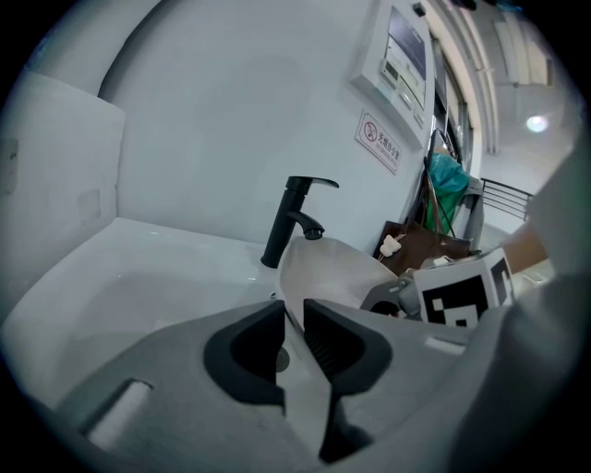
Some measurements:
[INFO] point (402,245) rearward offset from point (367,159): 66 mm
[INFO] point (404,267)-point (272,125) closer to camera: point (272,125)
[INFO] spatial distance point (277,222) to point (272,125): 223 mm
[INFO] viewer distance to point (169,201): 235 mm
[INFO] point (277,222) z distance from camera: 248 mm
[INFO] distance camera to point (180,316): 138 mm
[INFO] estimated 3D distance, point (169,201) to point (367,159): 552 mm
